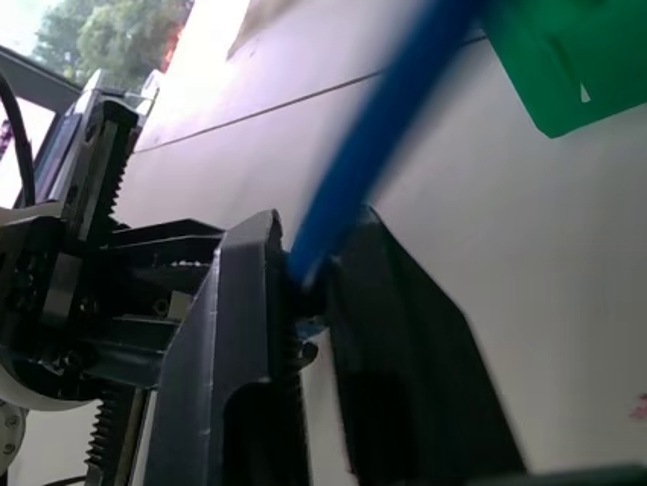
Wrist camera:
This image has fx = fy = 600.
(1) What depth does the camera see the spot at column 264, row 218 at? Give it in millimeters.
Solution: 97 mm
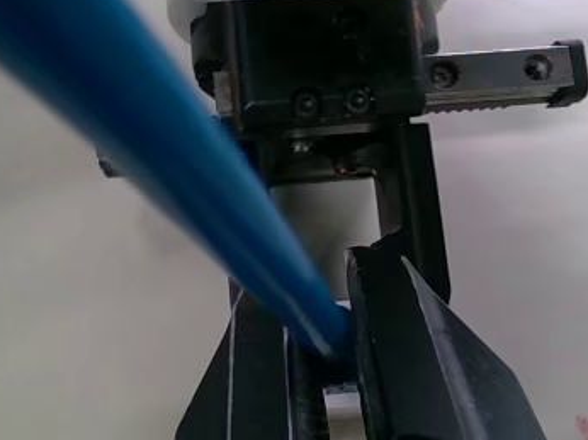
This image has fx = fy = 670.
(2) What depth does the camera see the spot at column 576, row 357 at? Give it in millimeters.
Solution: 179 mm
